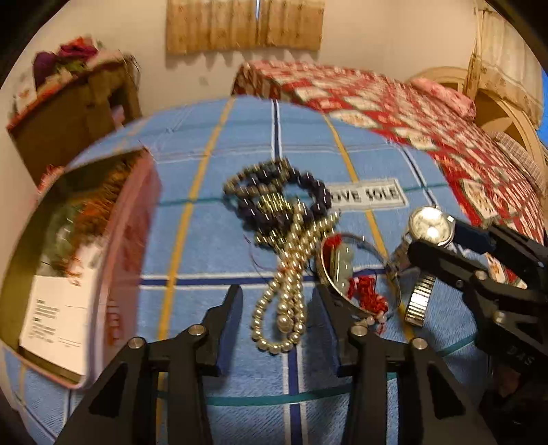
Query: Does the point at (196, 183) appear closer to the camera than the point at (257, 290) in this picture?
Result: no
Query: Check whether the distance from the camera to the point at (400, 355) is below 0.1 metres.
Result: yes
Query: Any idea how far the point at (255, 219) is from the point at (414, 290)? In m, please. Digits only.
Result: 0.122
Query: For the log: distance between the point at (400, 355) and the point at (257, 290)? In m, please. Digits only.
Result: 0.091
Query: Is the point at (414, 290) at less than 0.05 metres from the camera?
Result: no
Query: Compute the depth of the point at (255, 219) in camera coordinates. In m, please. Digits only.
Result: 0.151
